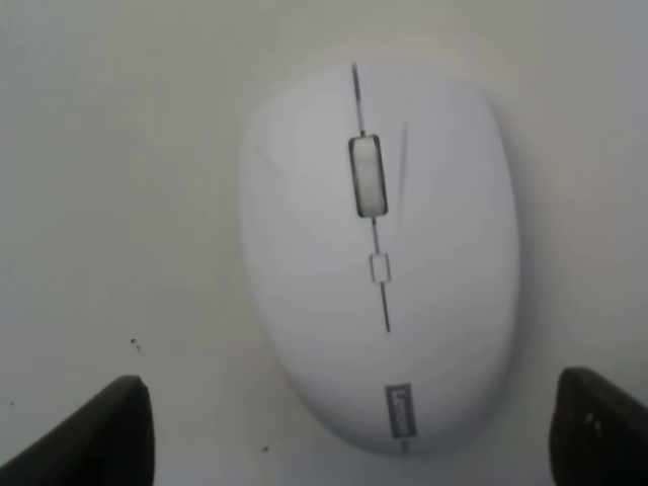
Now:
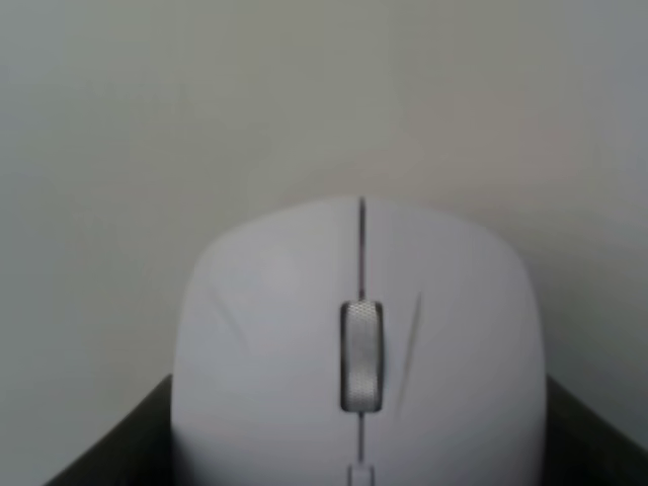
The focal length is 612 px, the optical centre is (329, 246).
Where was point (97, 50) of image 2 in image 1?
out of view
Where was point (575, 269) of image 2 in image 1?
out of view
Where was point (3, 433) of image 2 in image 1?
[221, 172]
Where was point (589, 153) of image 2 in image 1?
out of view
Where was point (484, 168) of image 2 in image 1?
out of view
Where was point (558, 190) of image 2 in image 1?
out of view
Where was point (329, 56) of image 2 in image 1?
out of view
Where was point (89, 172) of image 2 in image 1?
out of view
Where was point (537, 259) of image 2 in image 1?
out of view
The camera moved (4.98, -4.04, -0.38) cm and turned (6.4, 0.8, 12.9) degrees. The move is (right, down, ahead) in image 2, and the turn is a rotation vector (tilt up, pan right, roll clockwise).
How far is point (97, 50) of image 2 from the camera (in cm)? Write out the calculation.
Same point in image 1: out of view, so can't triangulate
Depth by eye ≈ 12.1 cm
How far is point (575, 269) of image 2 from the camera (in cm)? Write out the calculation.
Same point in image 1: out of view, so can't triangulate
Depth by eye ≈ 14.1 cm
